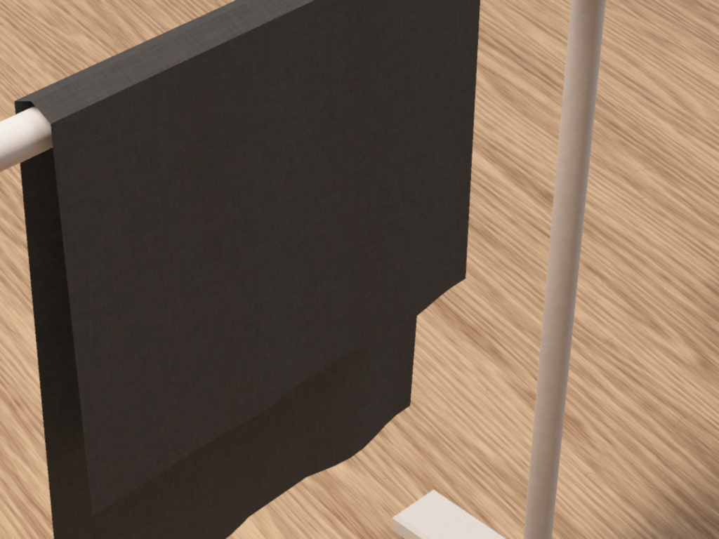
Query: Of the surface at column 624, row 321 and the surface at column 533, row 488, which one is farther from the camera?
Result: The surface at column 624, row 321.
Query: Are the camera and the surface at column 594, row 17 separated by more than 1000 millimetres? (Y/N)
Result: N.
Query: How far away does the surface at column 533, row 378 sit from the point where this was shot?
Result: 1140 millimetres.
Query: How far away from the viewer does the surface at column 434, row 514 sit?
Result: 1035 millimetres.
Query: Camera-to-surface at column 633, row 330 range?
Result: 1175 millimetres.
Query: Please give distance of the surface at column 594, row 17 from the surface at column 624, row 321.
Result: 403 millimetres.
